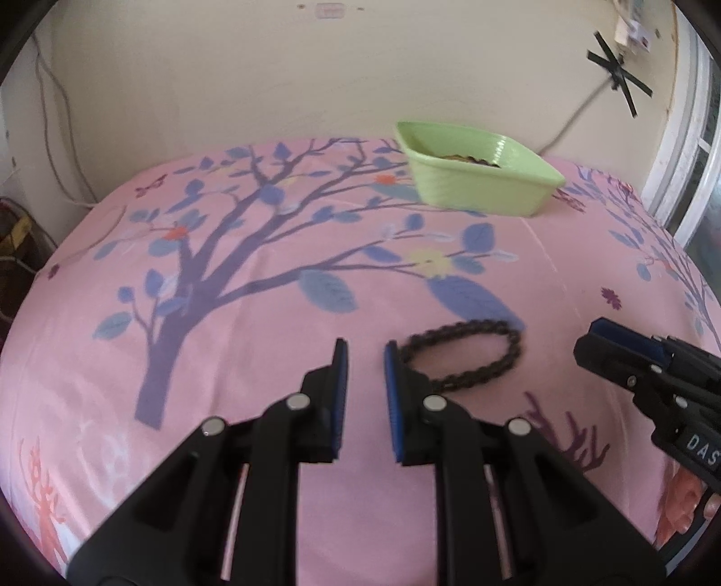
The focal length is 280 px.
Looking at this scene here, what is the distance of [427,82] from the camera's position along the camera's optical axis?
0.31 meters

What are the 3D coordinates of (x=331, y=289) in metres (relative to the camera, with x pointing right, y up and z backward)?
(-0.021, -0.002, -0.176)

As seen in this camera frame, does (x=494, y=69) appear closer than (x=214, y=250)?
No

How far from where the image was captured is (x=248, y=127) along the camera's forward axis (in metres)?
0.34

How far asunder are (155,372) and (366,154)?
0.34 meters

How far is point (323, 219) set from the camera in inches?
9.07

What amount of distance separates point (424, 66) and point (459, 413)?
0.41 m

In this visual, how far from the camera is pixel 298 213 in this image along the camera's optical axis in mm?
237

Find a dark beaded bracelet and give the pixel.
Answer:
(464, 356)

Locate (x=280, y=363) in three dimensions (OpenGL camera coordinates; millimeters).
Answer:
(-44, -41, -140)

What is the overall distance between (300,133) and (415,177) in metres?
0.23

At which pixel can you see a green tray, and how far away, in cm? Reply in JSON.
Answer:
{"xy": [482, 185], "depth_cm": 21.8}

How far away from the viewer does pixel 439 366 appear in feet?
0.46

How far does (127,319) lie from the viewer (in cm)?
15.0

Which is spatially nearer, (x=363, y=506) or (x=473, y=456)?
(x=473, y=456)

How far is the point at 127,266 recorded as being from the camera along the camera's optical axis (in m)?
0.19

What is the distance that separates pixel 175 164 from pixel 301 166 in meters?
0.25

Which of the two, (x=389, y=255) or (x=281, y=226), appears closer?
(x=389, y=255)

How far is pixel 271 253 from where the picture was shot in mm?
199
